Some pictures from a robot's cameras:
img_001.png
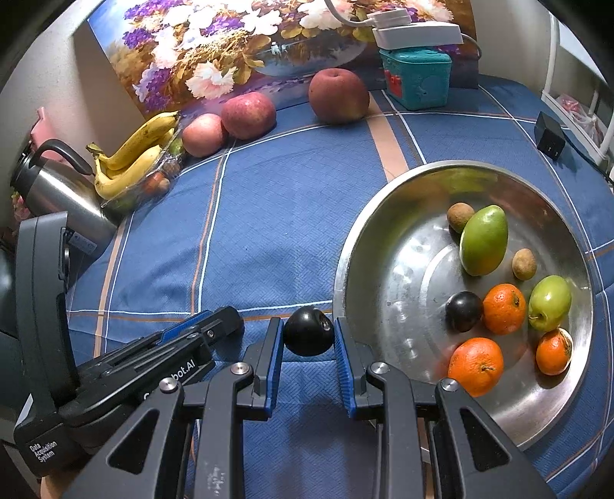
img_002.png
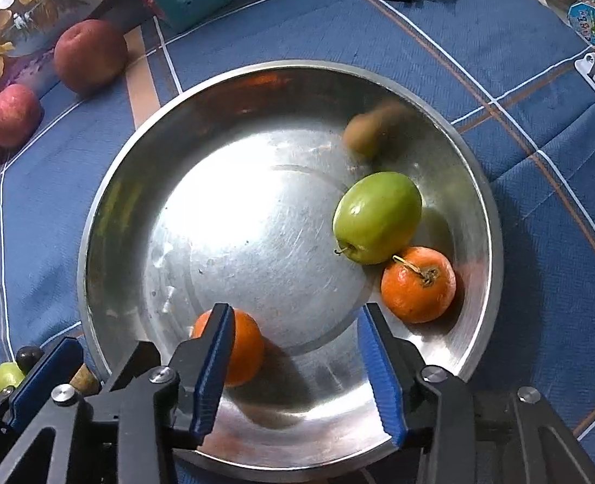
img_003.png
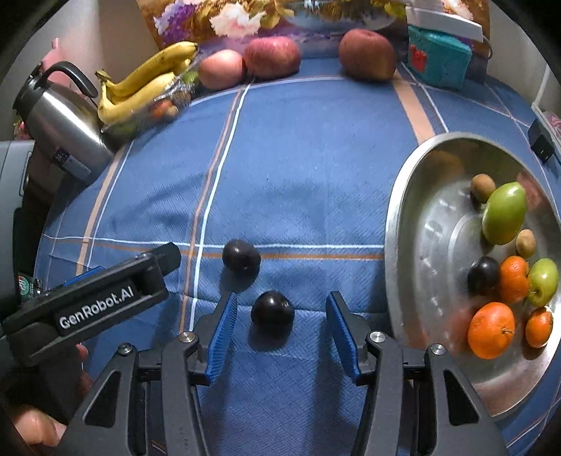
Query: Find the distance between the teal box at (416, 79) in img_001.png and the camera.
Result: 7.8 in.
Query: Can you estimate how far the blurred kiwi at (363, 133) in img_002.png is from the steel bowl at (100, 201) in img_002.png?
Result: 6.7 in.
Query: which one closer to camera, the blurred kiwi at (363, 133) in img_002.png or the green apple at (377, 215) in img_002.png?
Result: The green apple.
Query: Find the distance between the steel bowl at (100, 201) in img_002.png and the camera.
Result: 7.2 in.
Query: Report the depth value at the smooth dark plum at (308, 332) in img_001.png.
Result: 4.4 in.
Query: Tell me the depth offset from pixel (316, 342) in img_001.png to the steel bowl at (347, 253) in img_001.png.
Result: 1.7 in.
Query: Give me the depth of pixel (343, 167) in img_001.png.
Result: 8.9 in.
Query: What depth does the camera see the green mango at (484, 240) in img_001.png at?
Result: 4.8 in.
